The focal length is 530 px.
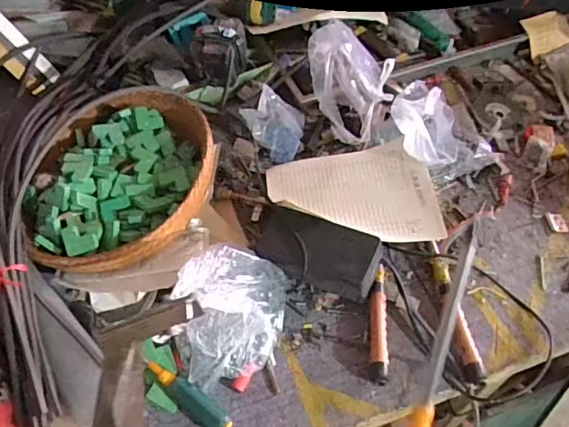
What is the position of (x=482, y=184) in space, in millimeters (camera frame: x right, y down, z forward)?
(337, -49, 904)

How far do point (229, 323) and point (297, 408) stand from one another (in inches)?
5.43

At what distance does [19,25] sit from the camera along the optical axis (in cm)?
97.9

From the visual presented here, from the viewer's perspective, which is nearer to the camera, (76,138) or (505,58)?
(76,138)

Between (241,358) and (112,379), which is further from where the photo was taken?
(241,358)

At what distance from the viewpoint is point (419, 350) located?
2.369 feet

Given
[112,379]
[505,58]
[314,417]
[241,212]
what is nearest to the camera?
[112,379]

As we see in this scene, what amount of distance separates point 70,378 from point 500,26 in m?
1.067

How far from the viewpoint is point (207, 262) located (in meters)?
0.657

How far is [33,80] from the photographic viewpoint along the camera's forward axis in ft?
3.165

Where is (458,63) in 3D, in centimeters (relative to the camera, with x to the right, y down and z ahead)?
(34.7, -29.9, 106.0)

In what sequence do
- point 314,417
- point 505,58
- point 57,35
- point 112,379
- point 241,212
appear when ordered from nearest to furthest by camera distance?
point 112,379
point 314,417
point 241,212
point 57,35
point 505,58

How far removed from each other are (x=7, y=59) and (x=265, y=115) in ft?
1.539

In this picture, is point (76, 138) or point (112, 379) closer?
point (112, 379)

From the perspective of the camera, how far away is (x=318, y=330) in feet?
2.440

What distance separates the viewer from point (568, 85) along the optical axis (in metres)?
1.050

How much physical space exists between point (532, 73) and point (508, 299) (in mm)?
527

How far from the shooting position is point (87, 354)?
67.1cm

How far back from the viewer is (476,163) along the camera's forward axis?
0.911 metres

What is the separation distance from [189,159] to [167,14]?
0.353 meters

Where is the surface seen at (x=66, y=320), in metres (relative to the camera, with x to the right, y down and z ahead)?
(-0.279, 0.137, 0.680)

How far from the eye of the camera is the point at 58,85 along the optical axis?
0.942 meters

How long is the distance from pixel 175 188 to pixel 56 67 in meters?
0.412
